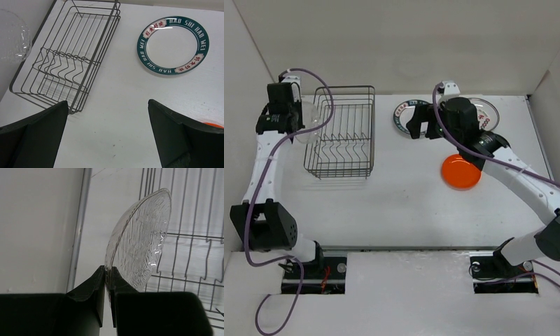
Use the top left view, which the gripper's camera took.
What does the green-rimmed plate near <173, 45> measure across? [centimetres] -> Best guess: 19.6 cm.
